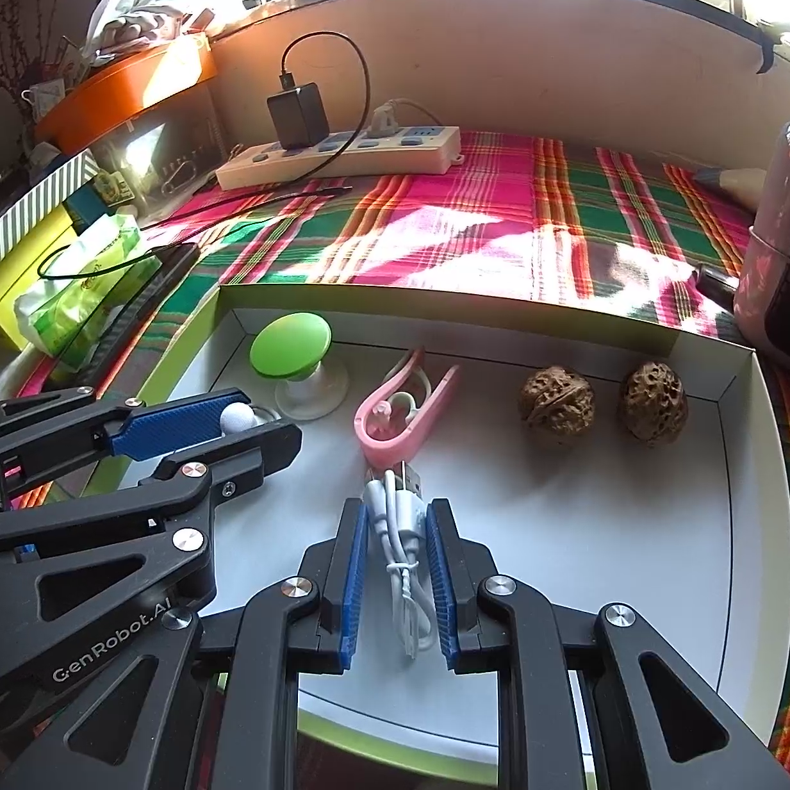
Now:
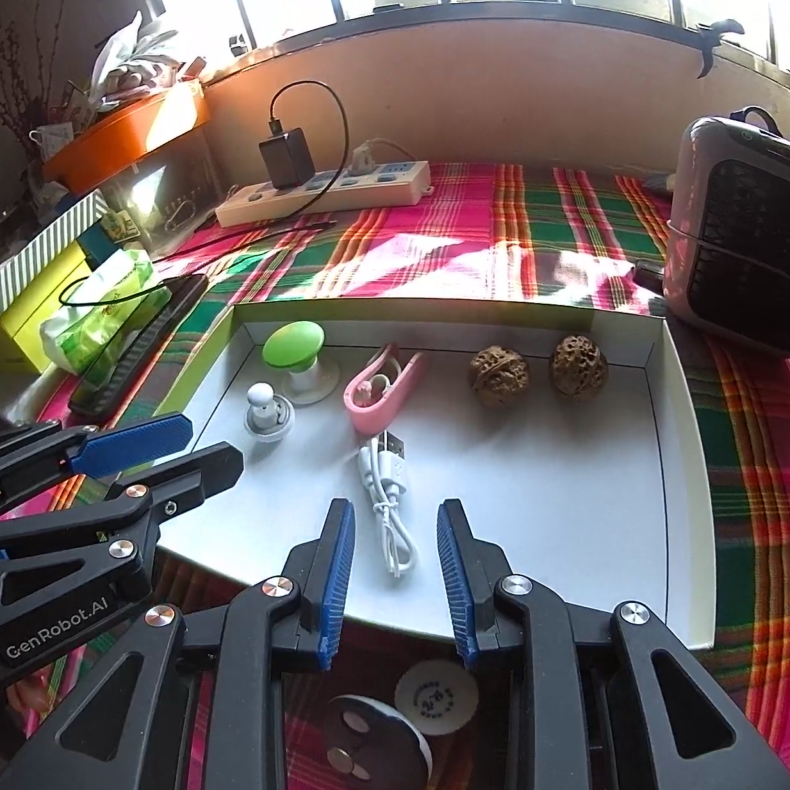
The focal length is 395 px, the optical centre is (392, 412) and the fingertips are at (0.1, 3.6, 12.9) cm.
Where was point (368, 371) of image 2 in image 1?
[387, 388]
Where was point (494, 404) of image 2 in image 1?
[552, 446]
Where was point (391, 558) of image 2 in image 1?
[411, 637]
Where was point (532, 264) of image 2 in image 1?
[585, 255]
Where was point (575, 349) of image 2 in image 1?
[657, 382]
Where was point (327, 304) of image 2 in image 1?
[337, 291]
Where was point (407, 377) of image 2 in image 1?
[438, 398]
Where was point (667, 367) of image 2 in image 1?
[753, 408]
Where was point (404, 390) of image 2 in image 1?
[434, 413]
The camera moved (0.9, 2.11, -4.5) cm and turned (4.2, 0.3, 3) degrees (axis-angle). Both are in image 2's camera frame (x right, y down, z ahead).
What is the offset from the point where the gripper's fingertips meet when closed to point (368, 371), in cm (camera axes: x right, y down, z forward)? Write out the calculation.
In image 1: (387, 388)
Lens distortion: small
Corrected for the turn = (387, 388) rotated by (-4.2, -0.3, -3) degrees = (384, 417)
Parallax in y = 417 − 371 = 46 px
Pixels from centre = 417 − 412 = 5 px
Depth = (focal length × move down − pixels from centre × move ahead) ÷ parallax = (395 × 2.11 − 5 × (-4.5)) ÷ 46 = (833.45 − (-22.5)) ÷ 46 = 855.95 ÷ 46 = 18.6 cm
Right of the camera = (x − centre x) × depth ÷ focal length = (368 − 392) × 18.6 ÷ 395 = -1.1 cm
Down from the camera = (y − centre y) × depth ÷ focal length = (371 − 412) × 18.6 ÷ 395 = -1.9 cm
From the fingertips = (right, down, depth) − fingertips = (-1.1, -1.9, 18.6) − (0.1, 3.6, 12.9) = (-1.2, -5.5, 5.7) cm
Between the fingers? no
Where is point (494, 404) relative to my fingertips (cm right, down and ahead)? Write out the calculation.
In image 1: (552, 446)
Lens distortion: small
Corrected for the turn = (552, 446) rotated by (-4.2, -0.3, -3) degrees = (553, 467)
Parallax in y = 467 − 404 = 63 px
Pixels from centre = 467 − 412 = 55 px
Depth = (focal length × move down − pixels from centre × move ahead) ÷ parallax = (395 × 2.11 − 55 × (-4.5)) ÷ 63 = (833.45 − (-247.5)) ÷ 63 = 1080.95 ÷ 63 = 17.2 cm
Right of the camera ≈ 4.6 cm
Down from the camera ≈ -0.3 cm
From the fingertips = (right, down, depth) − fingertips = (4.6, -0.3, 17.2) − (0.1, 3.6, 12.9) = (4.5, -3.9, 4.3) cm
Between the fingers? no
